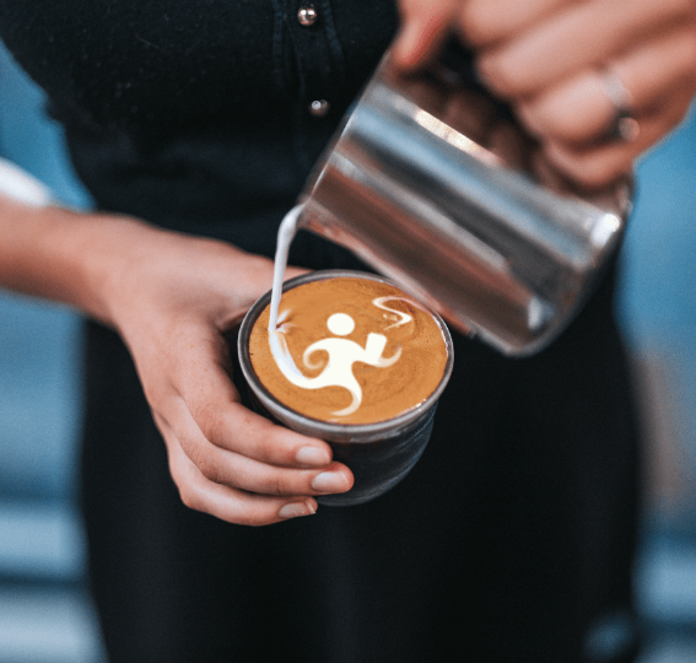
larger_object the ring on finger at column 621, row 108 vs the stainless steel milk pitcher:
The stainless steel milk pitcher.
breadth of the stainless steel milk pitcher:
2.8 in.
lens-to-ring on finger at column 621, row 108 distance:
10.9 in.
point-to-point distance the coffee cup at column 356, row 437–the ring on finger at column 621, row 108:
5.7 in.
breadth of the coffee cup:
3.5 in.
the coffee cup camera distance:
13.4 in.
